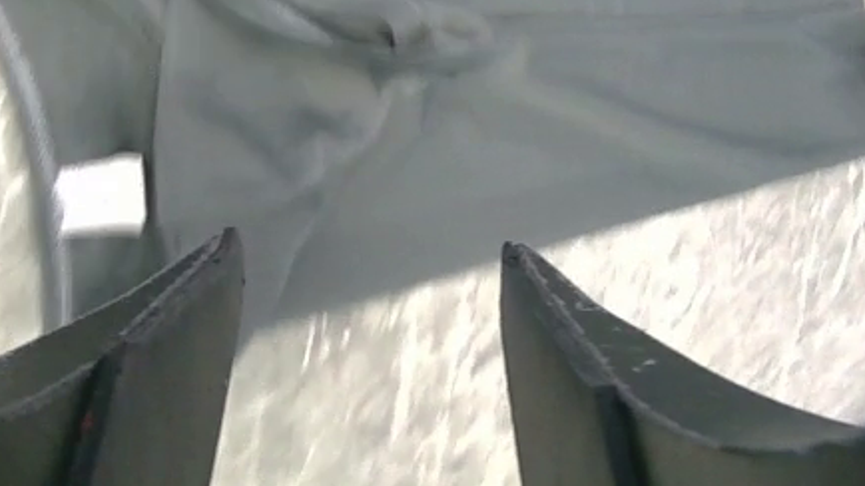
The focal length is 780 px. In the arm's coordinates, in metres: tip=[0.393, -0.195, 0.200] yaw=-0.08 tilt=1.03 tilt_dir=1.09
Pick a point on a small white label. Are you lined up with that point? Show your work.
Small white label: pixel (100, 198)
Going straight down, the gripper lands at: (134, 216)
Gap right in the image: about -0.013 m
Gap up in the image: about 0.007 m
Image right, in the arm's axes = (cos(yaw), sin(yaw)) = (cos(-0.08), sin(-0.08)) = (0.997, -0.080)
Image up, in the arm's axes = (-sin(yaw), cos(yaw)) = (0.080, 0.997)
Move = gap right * image right + gap up * image up = -0.013 * (0.997, -0.080) + 0.007 * (0.080, 0.997) = (-0.012, 0.008) m
New position = tip + move = (0.393, -0.195) + (-0.012, 0.008) = (0.381, -0.187) m
Length of the move = sqrt((-0.012)^2 + 0.008^2) = 0.014 m
Lined up (within 0.02 m)? 0.014 < 0.02, so yes
